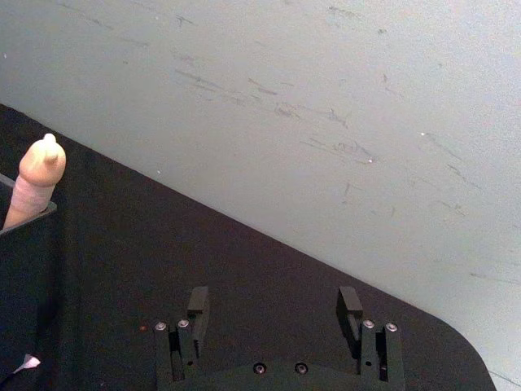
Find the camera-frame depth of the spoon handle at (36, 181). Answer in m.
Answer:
It's about 0.142 m away.
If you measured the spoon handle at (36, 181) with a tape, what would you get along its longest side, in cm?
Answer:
Best guess, 4.5 cm.
